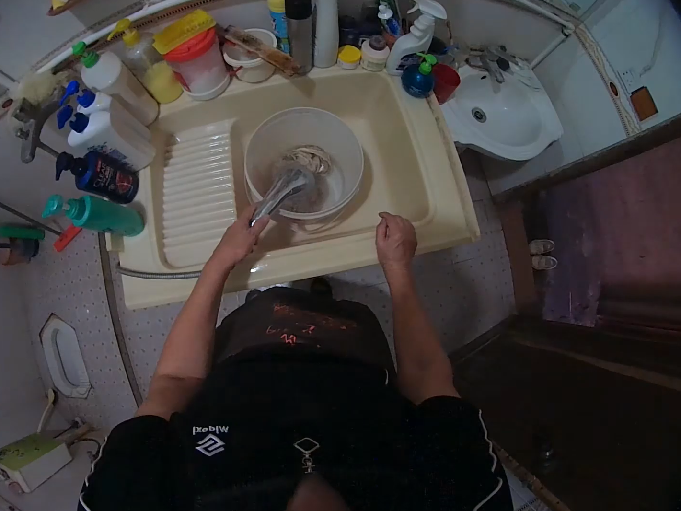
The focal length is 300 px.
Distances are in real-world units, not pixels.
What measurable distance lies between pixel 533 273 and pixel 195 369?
70.64 inches

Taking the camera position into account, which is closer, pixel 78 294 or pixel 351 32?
pixel 351 32

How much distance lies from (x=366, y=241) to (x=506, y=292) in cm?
113.4

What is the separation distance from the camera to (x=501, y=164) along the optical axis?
125.9 centimetres

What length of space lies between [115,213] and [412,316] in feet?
1.966

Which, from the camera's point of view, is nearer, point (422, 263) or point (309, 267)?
point (309, 267)

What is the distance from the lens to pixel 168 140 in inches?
24.84

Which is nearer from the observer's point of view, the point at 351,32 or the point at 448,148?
the point at 351,32

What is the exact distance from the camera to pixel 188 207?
0.614m

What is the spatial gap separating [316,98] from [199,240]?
1.678 feet

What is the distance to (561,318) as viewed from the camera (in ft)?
5.041

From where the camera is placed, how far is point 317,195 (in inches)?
28.81

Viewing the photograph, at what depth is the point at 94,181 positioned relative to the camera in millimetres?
398

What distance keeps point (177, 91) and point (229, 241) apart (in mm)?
428

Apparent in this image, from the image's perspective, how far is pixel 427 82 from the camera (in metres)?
0.580

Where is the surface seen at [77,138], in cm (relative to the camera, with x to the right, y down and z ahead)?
(-45.9, -21.6, 33.5)

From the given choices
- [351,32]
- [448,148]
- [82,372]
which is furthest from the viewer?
[82,372]

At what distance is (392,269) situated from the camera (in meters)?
0.554

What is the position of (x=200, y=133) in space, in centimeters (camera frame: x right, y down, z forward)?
(-35.2, -31.9, 65.1)

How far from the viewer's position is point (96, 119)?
13.60 inches

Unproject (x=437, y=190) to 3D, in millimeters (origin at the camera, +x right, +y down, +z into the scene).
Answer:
(221, -144, 627)

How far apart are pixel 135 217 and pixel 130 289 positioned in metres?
0.164

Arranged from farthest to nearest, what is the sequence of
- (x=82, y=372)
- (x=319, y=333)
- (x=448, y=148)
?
(x=82, y=372) → (x=448, y=148) → (x=319, y=333)
